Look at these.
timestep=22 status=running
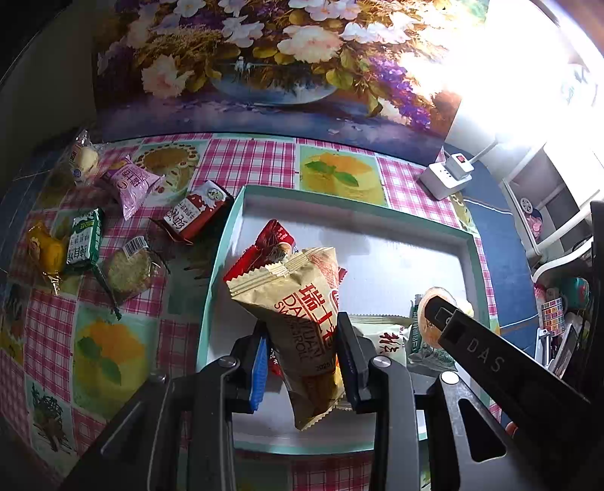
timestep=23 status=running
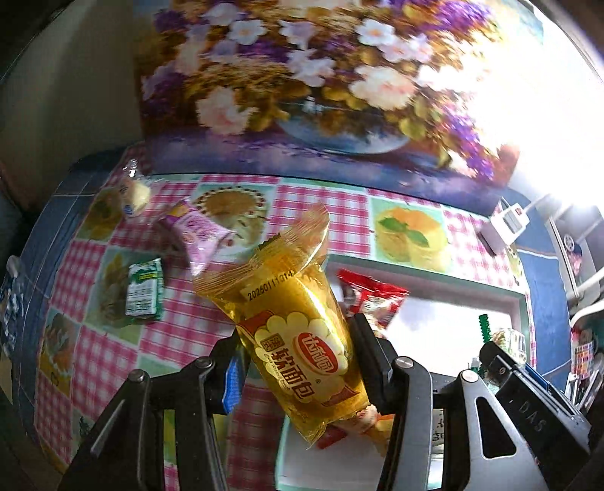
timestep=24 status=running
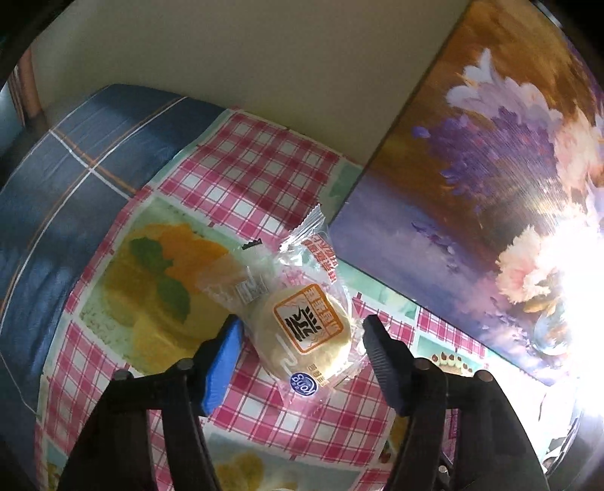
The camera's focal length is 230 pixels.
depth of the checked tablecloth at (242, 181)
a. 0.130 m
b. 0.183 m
b.

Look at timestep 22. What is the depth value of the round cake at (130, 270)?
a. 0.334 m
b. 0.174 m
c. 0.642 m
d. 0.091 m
b.

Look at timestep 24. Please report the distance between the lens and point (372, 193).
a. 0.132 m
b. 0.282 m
a.

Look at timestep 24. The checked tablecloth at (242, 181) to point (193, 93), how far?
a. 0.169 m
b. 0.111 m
a.

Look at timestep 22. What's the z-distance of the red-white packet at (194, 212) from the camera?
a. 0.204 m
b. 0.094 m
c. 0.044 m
a.

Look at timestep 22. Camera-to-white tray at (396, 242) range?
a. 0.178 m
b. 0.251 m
b.

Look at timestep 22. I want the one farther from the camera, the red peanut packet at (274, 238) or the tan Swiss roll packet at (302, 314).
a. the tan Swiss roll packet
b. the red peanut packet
b.

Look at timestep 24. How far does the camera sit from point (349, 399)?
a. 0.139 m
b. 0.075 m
a.

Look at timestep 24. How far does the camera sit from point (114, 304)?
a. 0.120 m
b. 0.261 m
a.

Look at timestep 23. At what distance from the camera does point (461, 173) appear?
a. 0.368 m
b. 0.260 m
b.

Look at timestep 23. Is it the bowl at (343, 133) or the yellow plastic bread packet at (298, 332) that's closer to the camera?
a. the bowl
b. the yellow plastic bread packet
b.

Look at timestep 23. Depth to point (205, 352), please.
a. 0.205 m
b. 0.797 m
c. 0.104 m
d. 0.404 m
a.

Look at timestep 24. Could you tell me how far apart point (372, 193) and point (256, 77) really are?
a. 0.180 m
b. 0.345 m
a.

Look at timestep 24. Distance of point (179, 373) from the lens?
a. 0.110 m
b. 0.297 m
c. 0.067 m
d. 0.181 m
c.

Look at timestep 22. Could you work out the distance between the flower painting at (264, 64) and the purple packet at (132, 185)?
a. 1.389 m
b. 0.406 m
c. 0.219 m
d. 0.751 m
c.

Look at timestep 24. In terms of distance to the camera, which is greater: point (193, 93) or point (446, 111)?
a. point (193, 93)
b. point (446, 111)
a.

